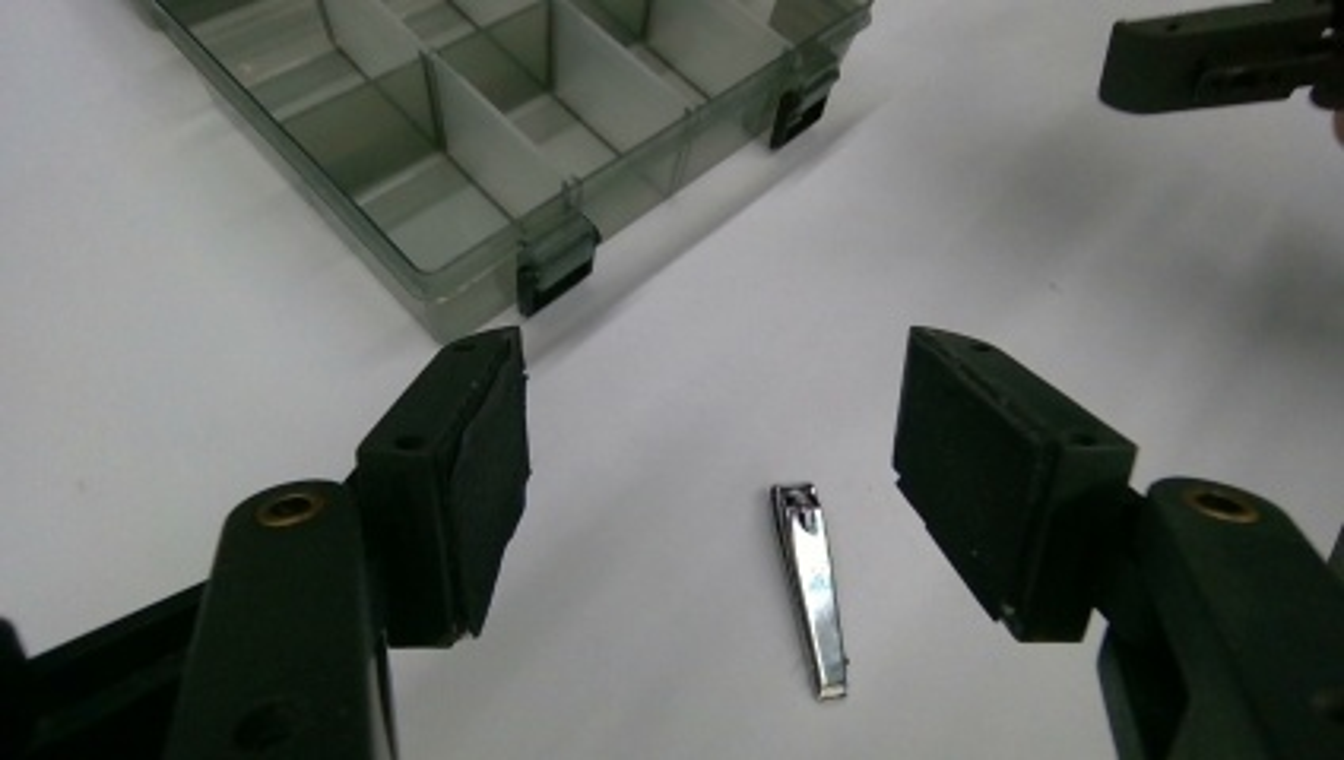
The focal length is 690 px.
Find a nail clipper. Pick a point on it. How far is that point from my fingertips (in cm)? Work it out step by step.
Where the fingertips would meet: at (733, 392), depth ≈ 11.2 cm
Nail clipper: at (809, 590), depth ≈ 18.7 cm
Ahead = object depth − fingertip depth = 18.7 − 11.2 = 7.5 cm
Right of the fingertips ≈ 2.8 cm
Down from the fingertips ≈ 5.5 cm
Distance = √(ahead² + right² + down²) = √(7.5² + 2.8² + 5.5²) = 9.7 cm
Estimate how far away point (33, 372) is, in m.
0.183
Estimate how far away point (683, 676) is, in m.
0.176
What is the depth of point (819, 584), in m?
0.188
